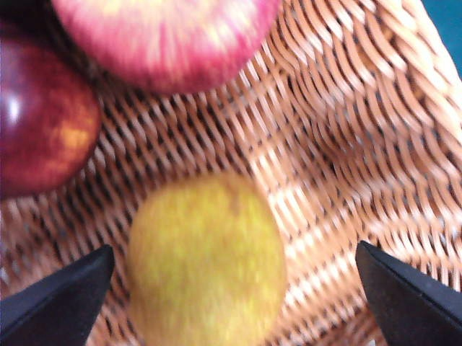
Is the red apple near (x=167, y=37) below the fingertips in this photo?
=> no
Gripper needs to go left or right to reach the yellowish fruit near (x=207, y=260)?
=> left
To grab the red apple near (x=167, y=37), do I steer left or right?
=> left
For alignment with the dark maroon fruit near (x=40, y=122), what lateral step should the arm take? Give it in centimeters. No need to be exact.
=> left 6 centimeters
